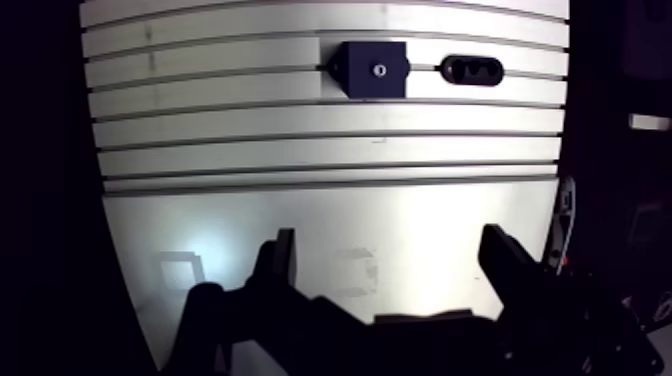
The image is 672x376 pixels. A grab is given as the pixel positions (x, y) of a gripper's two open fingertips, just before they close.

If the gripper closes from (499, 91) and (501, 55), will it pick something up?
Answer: No

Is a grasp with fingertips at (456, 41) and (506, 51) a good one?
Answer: No

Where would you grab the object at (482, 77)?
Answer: [[478, 90], [479, 54]]

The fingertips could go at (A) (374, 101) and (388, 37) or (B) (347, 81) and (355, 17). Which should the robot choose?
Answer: A

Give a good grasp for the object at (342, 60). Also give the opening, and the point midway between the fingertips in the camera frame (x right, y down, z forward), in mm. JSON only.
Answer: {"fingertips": [[367, 35], [367, 102]], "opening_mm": 90, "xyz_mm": [61, -162, 488]}

